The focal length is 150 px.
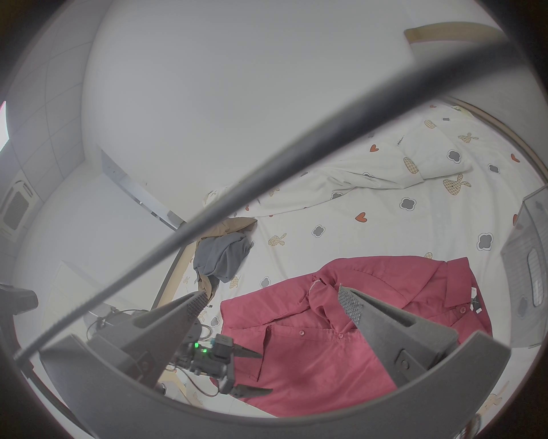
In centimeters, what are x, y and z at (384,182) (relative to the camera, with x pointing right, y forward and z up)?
(33.6, 37.6, 11.4)

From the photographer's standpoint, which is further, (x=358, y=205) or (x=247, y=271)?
(x=247, y=271)

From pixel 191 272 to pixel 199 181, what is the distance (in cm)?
92.0

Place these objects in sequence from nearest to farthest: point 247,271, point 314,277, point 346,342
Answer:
point 346,342 → point 314,277 → point 247,271

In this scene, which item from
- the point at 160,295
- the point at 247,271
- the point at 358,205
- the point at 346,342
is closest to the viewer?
the point at 346,342

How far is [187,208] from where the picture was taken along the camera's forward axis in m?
1.819

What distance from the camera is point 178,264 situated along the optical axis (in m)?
2.677

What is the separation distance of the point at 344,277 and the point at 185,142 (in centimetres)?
148.7

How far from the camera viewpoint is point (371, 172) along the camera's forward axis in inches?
15.71

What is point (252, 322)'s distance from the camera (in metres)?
0.402

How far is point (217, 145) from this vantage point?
107.7 centimetres

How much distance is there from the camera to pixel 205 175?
1347mm

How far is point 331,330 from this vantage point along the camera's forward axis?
0.265 metres

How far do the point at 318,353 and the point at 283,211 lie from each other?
21.79 inches

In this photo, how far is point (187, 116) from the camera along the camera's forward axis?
0.925m

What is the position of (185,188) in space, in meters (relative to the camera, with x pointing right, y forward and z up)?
(-1.022, 1.549, 0.369)

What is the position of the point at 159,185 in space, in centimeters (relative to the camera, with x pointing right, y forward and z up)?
(-148.6, 161.9, 45.6)

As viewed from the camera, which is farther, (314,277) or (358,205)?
(358,205)

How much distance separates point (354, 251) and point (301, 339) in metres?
0.256

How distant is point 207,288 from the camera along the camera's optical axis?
25.49 inches

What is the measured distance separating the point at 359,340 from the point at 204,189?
5.447ft

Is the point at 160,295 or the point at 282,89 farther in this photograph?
the point at 160,295

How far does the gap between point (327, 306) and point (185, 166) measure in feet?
5.325
